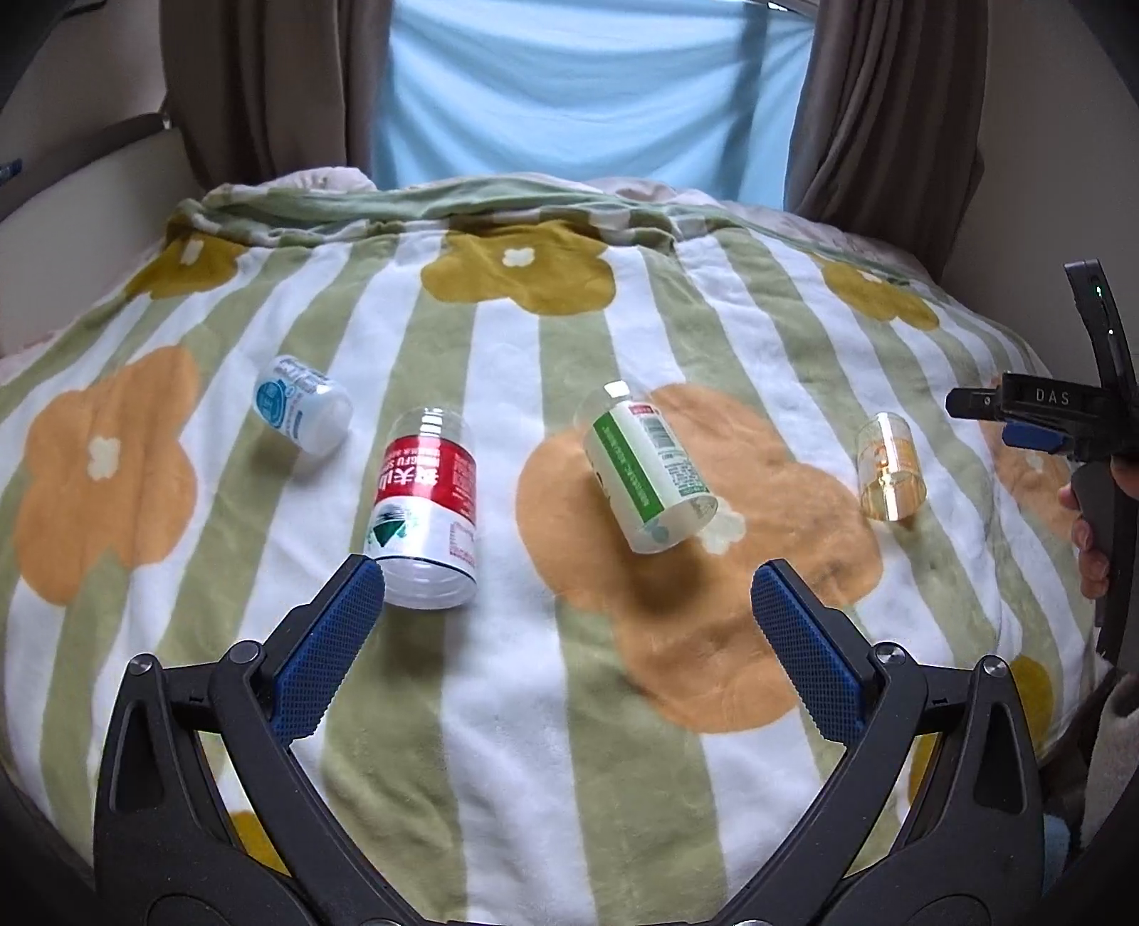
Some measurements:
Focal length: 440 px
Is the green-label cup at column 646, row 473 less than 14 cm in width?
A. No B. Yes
B. Yes
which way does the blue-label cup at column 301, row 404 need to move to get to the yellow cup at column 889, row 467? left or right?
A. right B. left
A. right
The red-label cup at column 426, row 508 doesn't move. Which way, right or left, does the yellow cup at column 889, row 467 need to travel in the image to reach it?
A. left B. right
A. left
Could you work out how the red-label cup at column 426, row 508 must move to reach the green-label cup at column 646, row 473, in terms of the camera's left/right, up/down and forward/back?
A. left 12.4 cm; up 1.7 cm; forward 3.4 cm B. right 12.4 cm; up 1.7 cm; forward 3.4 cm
B. right 12.4 cm; up 1.7 cm; forward 3.4 cm
